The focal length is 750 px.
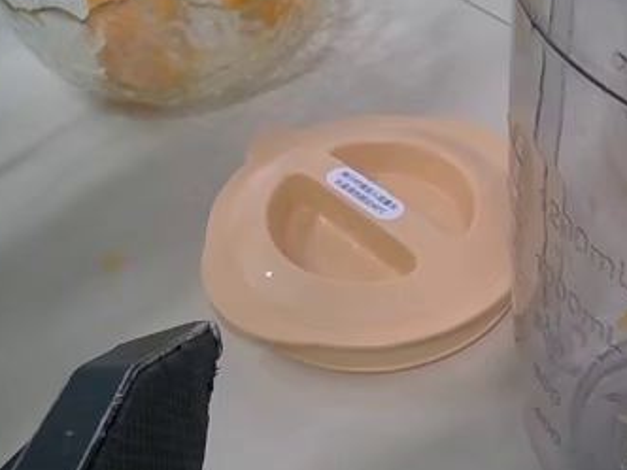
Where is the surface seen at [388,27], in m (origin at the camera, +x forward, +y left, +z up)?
(0.454, -0.045, 0.124)

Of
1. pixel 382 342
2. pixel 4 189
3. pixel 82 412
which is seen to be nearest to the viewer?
pixel 82 412

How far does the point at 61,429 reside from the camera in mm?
70

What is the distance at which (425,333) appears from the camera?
0.261m

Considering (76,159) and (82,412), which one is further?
(76,159)

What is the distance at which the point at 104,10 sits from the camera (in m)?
0.344

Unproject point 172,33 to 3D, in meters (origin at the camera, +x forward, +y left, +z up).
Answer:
(0.358, 0.064, 0.092)

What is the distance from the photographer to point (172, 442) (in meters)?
0.081

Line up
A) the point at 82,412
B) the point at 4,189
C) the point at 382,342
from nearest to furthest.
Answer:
the point at 82,412, the point at 382,342, the point at 4,189

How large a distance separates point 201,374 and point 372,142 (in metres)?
0.246

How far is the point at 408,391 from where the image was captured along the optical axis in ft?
0.847

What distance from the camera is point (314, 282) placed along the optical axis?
0.276 m

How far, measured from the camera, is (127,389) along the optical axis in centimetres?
7.4

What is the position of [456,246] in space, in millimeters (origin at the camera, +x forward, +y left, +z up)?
(286, -56, -4)

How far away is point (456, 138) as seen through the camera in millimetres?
332

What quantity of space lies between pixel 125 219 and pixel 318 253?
0.102m

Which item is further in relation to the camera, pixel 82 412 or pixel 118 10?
pixel 118 10

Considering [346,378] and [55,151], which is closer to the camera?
[346,378]

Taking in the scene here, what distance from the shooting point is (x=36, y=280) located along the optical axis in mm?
329

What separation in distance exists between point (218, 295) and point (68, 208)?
0.111 metres

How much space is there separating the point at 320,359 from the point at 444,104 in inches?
7.06

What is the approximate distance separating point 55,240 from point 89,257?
2.3 centimetres

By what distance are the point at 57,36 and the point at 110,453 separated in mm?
336
